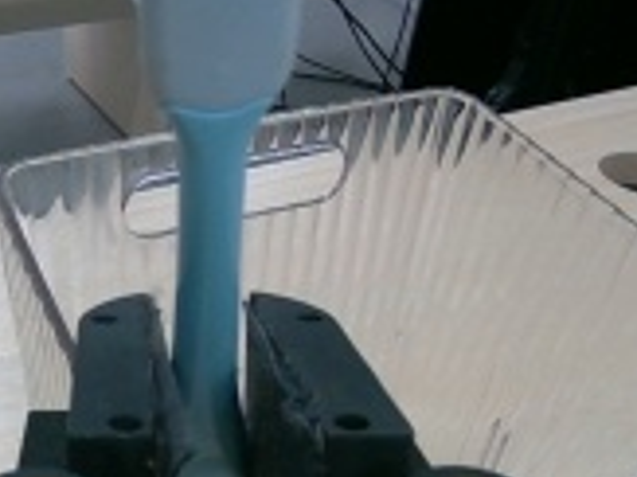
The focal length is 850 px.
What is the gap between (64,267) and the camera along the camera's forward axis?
168 millimetres

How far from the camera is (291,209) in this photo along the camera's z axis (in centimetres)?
19.8

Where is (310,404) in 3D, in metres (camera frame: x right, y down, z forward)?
(-0.001, 0.015, 0.079)

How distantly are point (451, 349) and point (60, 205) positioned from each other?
0.343ft

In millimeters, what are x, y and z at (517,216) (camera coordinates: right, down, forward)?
(41, -4, 195)

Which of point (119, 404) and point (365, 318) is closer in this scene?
point (119, 404)

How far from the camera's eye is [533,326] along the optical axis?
0.642ft

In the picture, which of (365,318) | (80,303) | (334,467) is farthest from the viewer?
(365,318)

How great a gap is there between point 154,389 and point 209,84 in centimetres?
3.0

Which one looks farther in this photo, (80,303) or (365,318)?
(365,318)

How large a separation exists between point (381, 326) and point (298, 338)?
13.5cm

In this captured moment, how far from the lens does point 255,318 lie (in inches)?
3.87

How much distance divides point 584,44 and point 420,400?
129.1cm

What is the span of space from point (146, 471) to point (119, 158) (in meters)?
0.103

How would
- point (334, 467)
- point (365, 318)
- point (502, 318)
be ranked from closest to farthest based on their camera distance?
point (334, 467) → point (502, 318) → point (365, 318)

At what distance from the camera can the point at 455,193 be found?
20.7 centimetres

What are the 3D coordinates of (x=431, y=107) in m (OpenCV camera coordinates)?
(0.024, -0.029, 0.201)

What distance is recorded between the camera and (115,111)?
184.3 cm

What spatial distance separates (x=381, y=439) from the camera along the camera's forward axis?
7.4cm

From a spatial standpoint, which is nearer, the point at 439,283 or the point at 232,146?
the point at 232,146

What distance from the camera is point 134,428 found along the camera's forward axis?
75mm

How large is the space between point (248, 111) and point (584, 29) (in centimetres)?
141.0

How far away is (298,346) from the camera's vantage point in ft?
0.300
